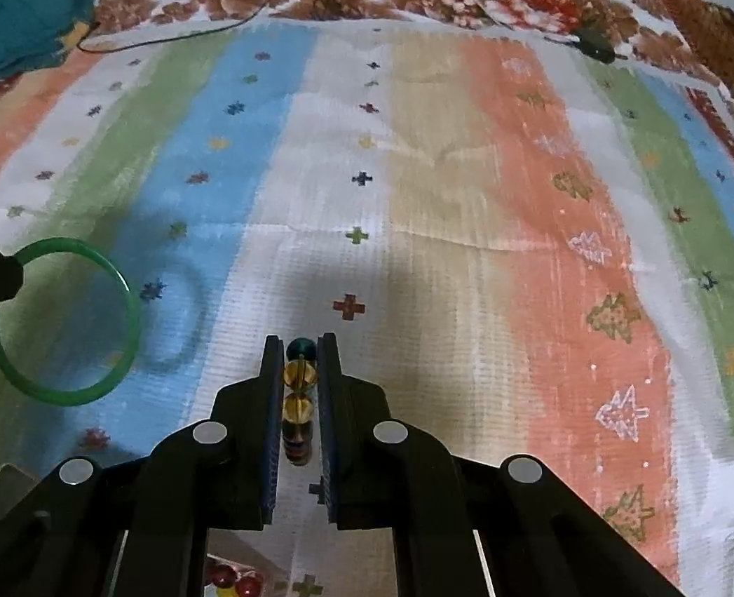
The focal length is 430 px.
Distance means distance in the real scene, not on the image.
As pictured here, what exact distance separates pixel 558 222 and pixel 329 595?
30.5 cm

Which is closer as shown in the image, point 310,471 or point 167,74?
point 310,471

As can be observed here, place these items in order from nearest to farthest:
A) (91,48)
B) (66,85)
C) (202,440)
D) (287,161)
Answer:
(202,440) → (287,161) → (66,85) → (91,48)

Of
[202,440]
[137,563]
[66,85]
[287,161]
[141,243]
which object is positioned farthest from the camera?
[66,85]

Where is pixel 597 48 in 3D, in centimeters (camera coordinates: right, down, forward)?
(38.0, -37.0, 52.4)

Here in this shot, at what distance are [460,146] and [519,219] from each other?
0.323 feet

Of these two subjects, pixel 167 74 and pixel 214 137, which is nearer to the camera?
pixel 214 137

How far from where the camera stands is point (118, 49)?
50.3cm

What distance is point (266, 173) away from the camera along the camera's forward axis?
13.61 inches

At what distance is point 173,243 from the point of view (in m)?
0.305

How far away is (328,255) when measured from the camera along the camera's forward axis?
299mm

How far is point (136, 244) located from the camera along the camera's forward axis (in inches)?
11.96

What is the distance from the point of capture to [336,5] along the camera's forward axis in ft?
1.860

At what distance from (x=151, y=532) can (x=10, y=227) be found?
40.5cm

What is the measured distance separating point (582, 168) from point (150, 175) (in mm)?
410

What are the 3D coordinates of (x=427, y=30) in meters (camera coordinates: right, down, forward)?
(0.099, -0.374, 0.524)

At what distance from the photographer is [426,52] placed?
484mm

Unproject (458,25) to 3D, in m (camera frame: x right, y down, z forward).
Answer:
(0.150, -0.397, 0.541)

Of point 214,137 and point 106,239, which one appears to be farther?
point 214,137

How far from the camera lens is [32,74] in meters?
0.485

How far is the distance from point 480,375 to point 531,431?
47 mm

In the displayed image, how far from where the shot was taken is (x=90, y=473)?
59 mm

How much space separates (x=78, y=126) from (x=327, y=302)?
0.382 metres
